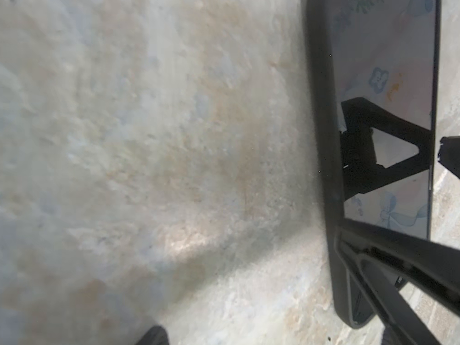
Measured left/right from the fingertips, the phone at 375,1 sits 4.0 cm to the right.
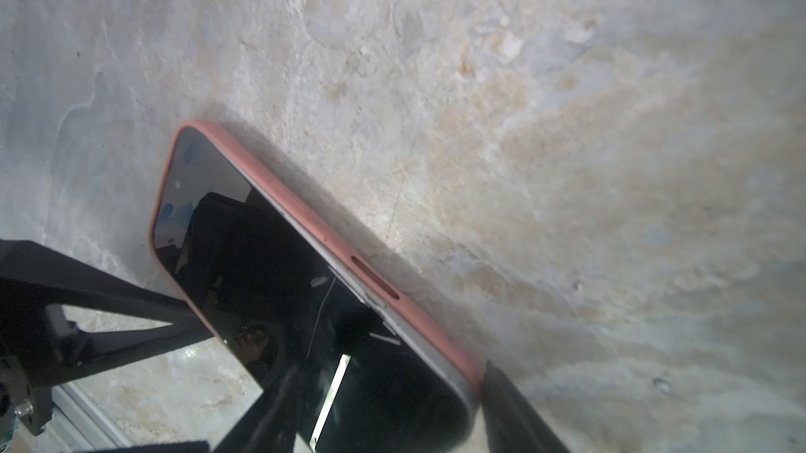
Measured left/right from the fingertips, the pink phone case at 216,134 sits 6.6 cm to the left.
